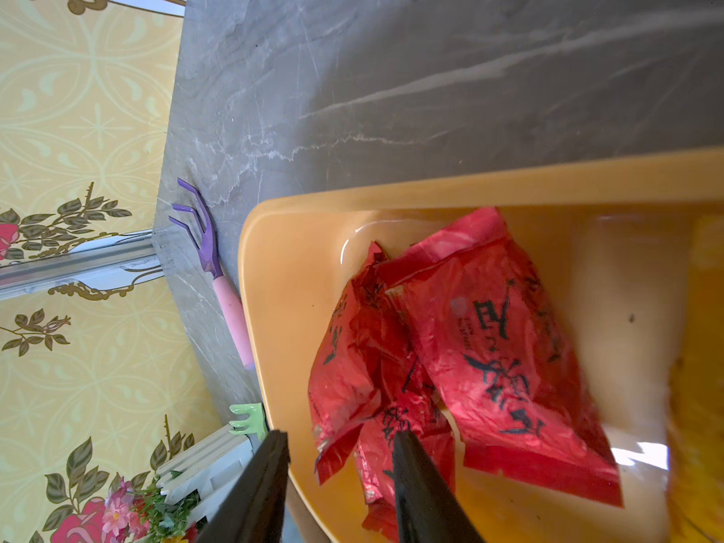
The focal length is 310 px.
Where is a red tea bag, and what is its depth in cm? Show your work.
Position in the image: (466, 291)
Opposite edges: (446, 405), (572, 347)
Apparent span = √((572 − 446)² + (405 − 347)²) = 139 px
Real span ≈ 4.5 cm
Depth = focal length × real span ÷ apparent span = 310 × 4.5 ÷ 139 = 10.0 cm
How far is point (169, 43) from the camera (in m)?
0.318
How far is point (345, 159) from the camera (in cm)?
17.6
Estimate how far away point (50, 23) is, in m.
0.262
